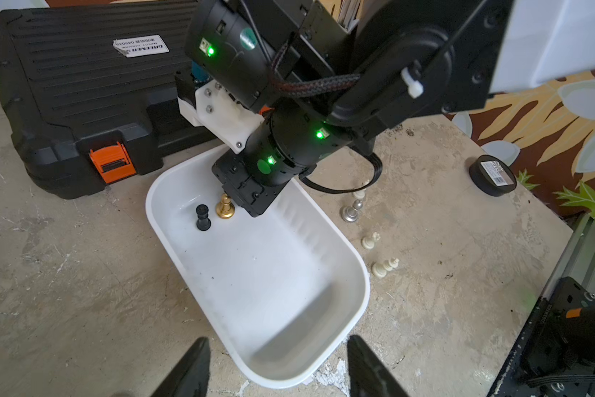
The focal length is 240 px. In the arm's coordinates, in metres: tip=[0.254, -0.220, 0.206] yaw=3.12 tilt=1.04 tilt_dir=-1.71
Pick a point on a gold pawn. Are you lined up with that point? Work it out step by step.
Gold pawn: at (225, 206)
Spot straight below the gripper: (251, 363)
Gap right in the picture ~ -0.041 m
Gap up in the picture ~ 0.168 m
Picture right, in the arm's axes = (cos(yaw), sin(yaw)) = (cos(3.12), sin(3.12)) = (-1.000, 0.022)
Picture up, in the arm's axes = (-sin(yaw), cos(yaw)) = (-0.022, -1.000)
Move = gap right * picture right + gap up * picture up = -0.041 * (-1.000, 0.022) + 0.168 * (-0.022, -1.000) = (0.037, -0.169) m
New position = tip + move = (0.254, -0.220) + (0.037, -0.169) = (0.291, -0.389) m
Length of the move = sqrt(0.037**2 + (-0.169)**2) = 0.173 m
Lined up (within 0.02 m)? 0.173 >= 0.02, so no
